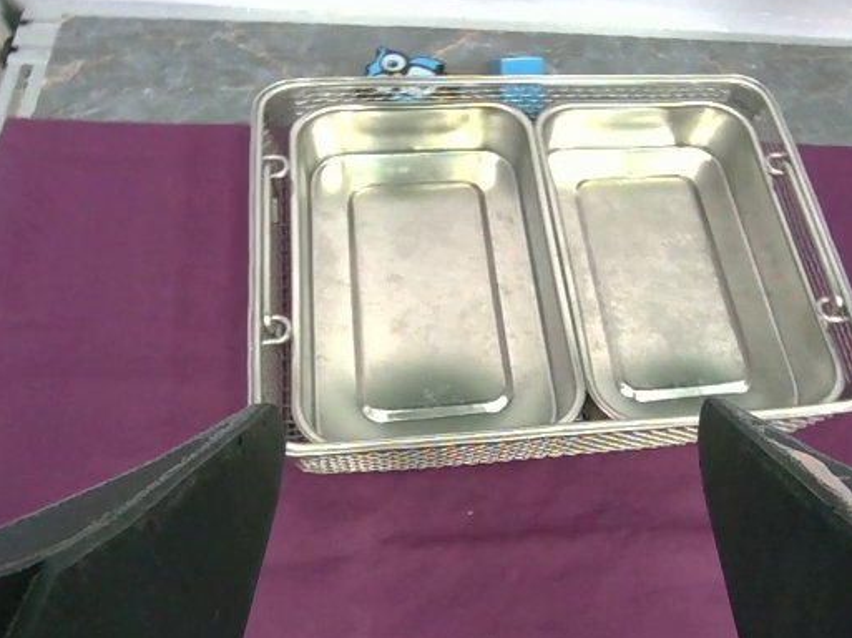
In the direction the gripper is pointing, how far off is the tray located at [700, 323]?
22.6 cm.
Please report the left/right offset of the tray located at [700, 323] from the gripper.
13.8 cm to the right to line up with the tray located at [700, 323].
